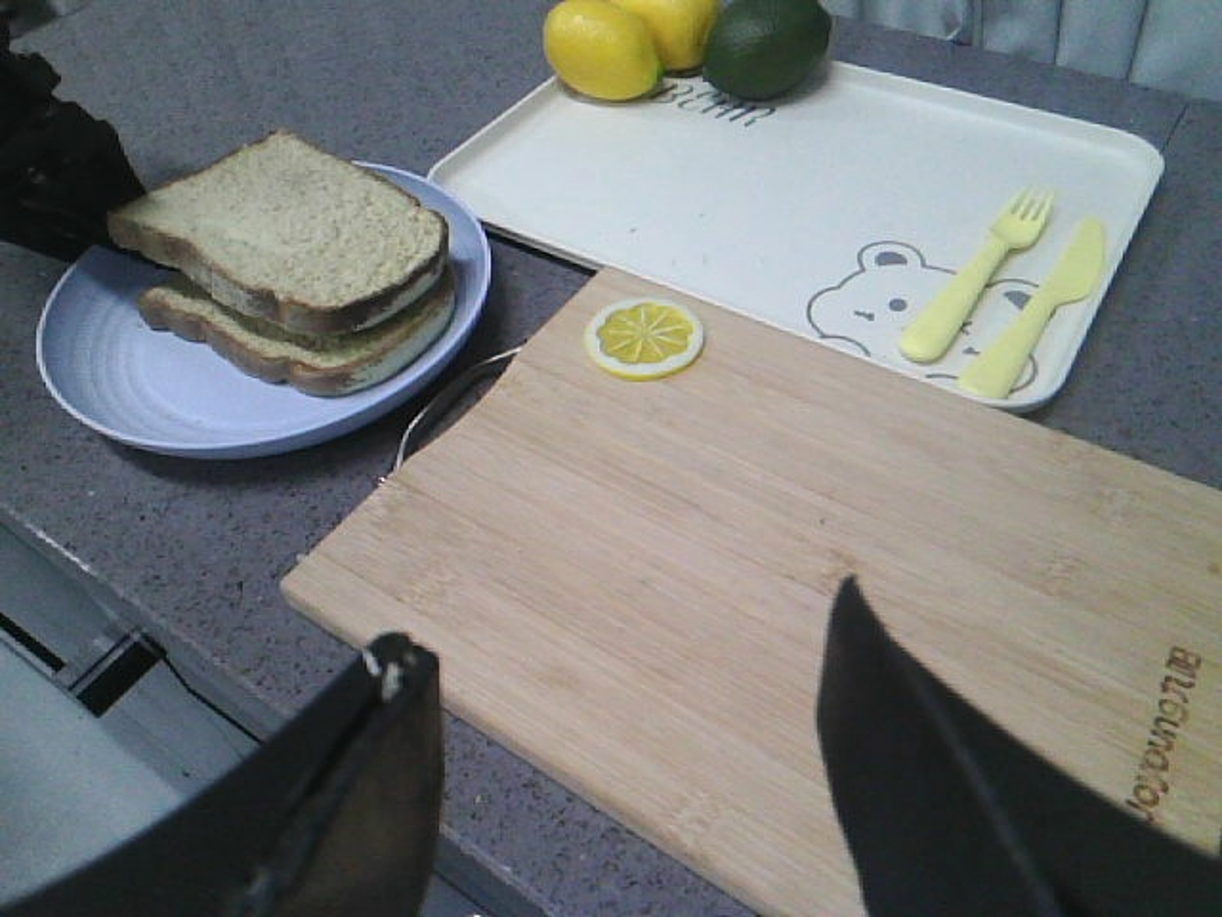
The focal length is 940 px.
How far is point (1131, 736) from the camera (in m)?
0.318
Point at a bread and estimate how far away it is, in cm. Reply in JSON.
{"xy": [294, 237], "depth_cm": 46.3}
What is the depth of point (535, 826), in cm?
32.4
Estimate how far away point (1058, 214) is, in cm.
53.8
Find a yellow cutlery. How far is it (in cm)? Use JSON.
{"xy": [990, 373], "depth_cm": 44.9}
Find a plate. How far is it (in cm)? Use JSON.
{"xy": [155, 390], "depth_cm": 47.3}
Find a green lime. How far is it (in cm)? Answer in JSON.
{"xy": [766, 42], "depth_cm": 59.7}
